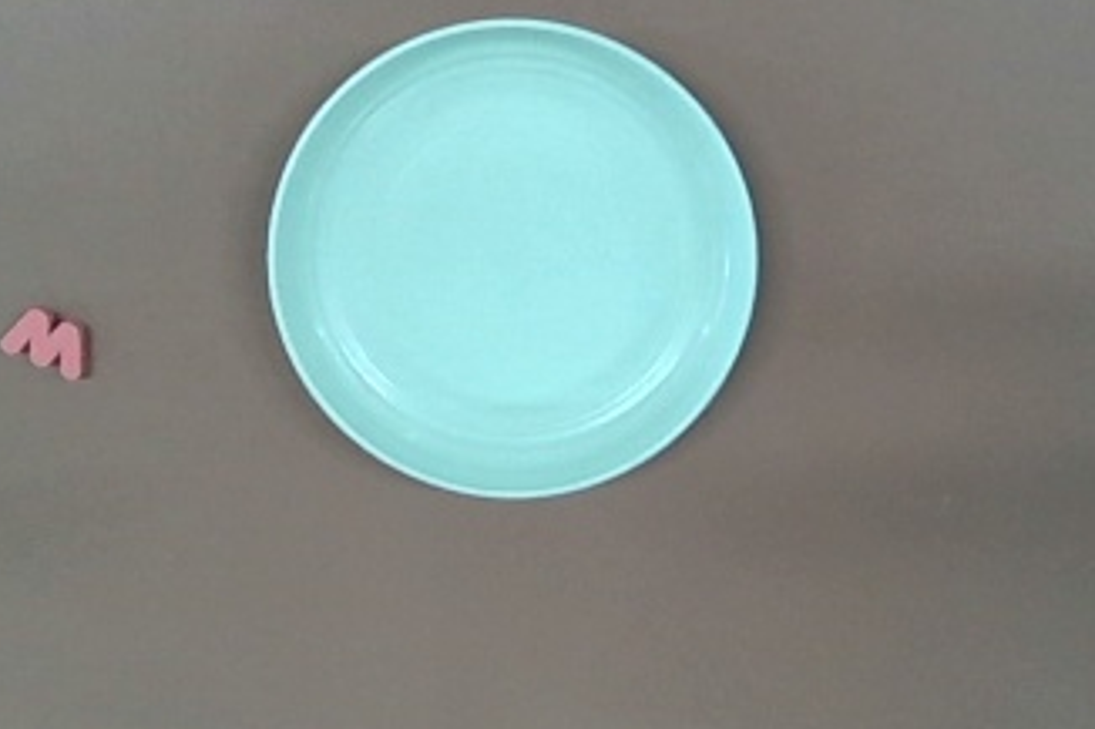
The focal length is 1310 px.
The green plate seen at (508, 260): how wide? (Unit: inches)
7.8 inches
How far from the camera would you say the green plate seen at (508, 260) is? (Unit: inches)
21.7 inches
